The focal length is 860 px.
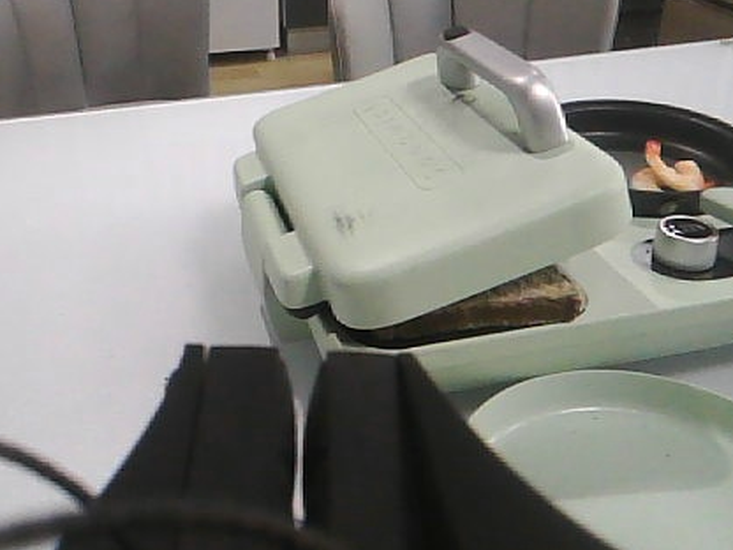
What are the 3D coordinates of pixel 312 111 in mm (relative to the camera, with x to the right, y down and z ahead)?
(-38, -115, 600)

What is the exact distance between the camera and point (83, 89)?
5.621 feet

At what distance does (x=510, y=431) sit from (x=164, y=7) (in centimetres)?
140.8

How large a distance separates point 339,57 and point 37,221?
0.75 metres

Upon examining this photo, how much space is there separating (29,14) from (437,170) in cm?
135.8

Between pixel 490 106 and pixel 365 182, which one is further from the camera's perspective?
pixel 490 106

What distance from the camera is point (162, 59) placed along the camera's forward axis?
1.71 meters

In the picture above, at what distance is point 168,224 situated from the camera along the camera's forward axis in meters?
0.68

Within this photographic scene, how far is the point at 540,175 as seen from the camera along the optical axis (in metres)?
0.46

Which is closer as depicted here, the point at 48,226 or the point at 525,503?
the point at 525,503

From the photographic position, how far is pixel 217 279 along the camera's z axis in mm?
614

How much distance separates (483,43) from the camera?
20.67 inches

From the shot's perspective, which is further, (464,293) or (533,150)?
(533,150)

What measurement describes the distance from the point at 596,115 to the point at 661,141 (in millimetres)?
53

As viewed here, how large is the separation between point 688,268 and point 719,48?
0.67m

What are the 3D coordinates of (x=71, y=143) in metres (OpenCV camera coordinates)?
(-0.288, -0.128, 0.823)

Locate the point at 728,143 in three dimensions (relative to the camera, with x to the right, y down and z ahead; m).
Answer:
(0.260, -0.095, 0.639)

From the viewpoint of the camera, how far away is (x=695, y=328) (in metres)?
0.50

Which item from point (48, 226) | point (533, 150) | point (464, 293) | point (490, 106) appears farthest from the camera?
point (48, 226)

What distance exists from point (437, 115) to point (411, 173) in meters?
0.07

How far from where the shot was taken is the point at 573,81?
966 mm

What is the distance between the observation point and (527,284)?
1.513ft

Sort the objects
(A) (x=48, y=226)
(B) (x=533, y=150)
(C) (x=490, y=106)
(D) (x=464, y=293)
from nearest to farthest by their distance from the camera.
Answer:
(D) (x=464, y=293)
(B) (x=533, y=150)
(C) (x=490, y=106)
(A) (x=48, y=226)
